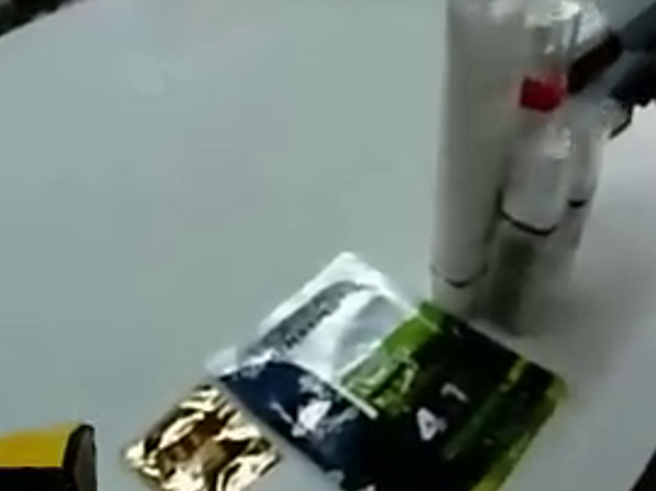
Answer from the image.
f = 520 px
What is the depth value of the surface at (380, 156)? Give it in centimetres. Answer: Roughly 40.6 cm
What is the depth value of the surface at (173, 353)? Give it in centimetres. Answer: Roughly 28.5 cm
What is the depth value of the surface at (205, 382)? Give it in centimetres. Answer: Roughly 27.0 cm
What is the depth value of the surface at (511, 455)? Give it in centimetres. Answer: Roughly 22.2 cm
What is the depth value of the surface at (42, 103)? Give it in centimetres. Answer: Roughly 55.5 cm
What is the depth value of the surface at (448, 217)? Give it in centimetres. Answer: Roughly 24.0 cm
